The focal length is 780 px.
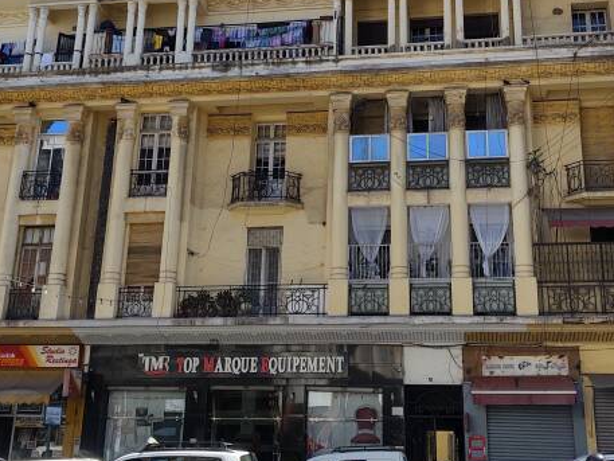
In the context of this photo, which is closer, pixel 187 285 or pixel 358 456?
pixel 358 456

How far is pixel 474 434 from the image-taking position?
19.1 meters

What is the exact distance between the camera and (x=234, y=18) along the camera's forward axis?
959 inches

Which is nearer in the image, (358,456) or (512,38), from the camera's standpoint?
(358,456)

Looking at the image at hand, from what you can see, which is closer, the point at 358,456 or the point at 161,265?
the point at 358,456

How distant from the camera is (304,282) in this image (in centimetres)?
2167

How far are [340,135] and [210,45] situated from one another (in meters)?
5.45

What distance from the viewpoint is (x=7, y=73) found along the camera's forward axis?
23.5m

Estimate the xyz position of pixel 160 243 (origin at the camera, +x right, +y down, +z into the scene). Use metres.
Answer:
(-4.11, 0.36, 22.30)

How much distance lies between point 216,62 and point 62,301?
7.90 meters

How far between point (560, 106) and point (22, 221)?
15731 mm

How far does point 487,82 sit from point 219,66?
24.8 feet

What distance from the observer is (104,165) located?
2360cm

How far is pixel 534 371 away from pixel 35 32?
17.5 m

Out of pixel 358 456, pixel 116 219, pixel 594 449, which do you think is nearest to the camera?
pixel 358 456

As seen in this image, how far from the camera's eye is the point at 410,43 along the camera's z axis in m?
22.2

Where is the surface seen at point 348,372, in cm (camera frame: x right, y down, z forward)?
(106, 357, 2003)

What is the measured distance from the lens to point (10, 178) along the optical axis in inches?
926

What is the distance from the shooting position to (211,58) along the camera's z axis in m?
23.0

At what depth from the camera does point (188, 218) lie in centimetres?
2248

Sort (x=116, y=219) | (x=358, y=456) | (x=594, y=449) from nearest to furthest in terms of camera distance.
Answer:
(x=358, y=456) < (x=594, y=449) < (x=116, y=219)

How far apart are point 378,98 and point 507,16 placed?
433 centimetres

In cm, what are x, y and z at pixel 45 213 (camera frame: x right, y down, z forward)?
(-746, -52, 2269)
